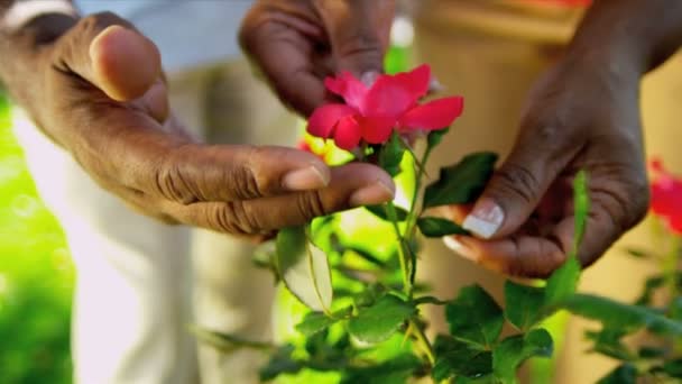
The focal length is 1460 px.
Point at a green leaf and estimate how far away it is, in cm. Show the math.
Position in the image: (571, 264)
Edges: (551, 308), (586, 173)
Size in the image = √((586 − 551)² + (308 − 173)²) = 139 px
True size ≈ 5.0 cm
Distance from the camera = focal length × true size ÷ size in the image = 1460 × 5.0 ÷ 139 = 52.5 cm
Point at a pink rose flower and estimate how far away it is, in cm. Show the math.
Position in the image: (381, 109)
Edges: (309, 119), (462, 99)
Size in the image = √((462 − 309)² + (119 − 99)²) = 154 px
True size ≈ 6.2 cm
Distance from the camera = focal length × true size ÷ size in the image = 1460 × 6.2 ÷ 154 = 58.8 cm
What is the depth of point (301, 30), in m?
0.732
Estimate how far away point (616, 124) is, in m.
0.691
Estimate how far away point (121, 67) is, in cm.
57.7
